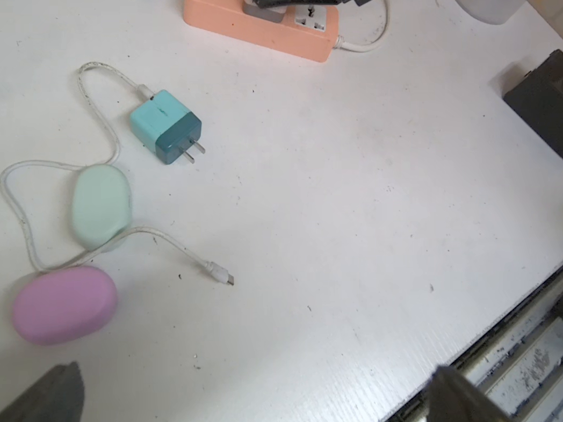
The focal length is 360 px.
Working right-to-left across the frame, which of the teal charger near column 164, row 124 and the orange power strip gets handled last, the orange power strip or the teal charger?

the teal charger

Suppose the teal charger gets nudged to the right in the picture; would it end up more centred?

yes

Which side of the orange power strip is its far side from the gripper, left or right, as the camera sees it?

right

